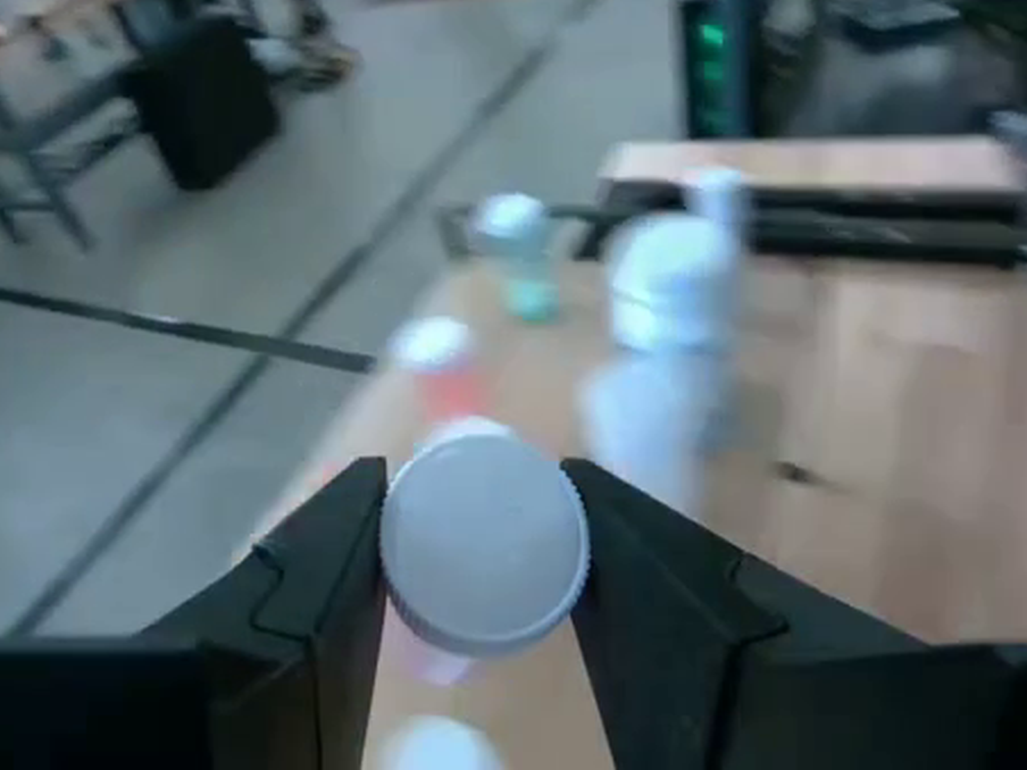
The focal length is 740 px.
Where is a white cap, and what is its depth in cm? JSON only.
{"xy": [487, 532], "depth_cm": 9.2}
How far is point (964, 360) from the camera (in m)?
0.47
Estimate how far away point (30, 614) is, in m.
1.70
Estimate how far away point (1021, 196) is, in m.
0.53
